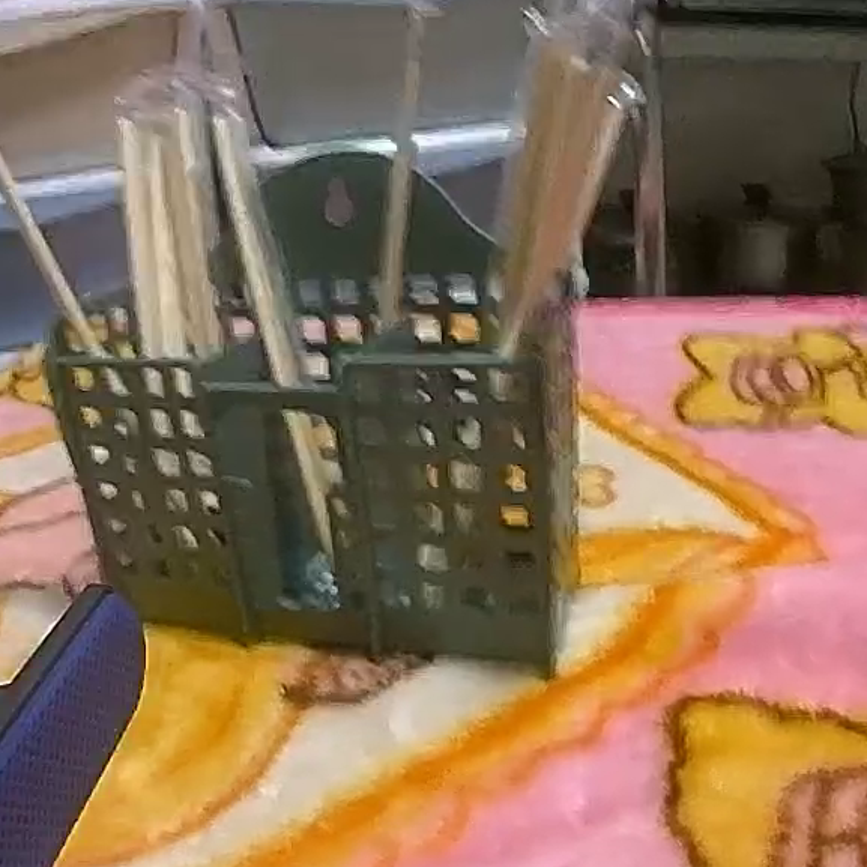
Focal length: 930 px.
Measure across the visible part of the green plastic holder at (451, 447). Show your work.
Real span ~ 17.6 cm
Edges: (294, 642), (342, 154)
Span in the image = sqrt((342 - 294)**2 + (642 - 154)**2) = 490 px
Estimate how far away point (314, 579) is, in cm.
30.9
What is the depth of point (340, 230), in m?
0.334
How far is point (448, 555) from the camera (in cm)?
28.4
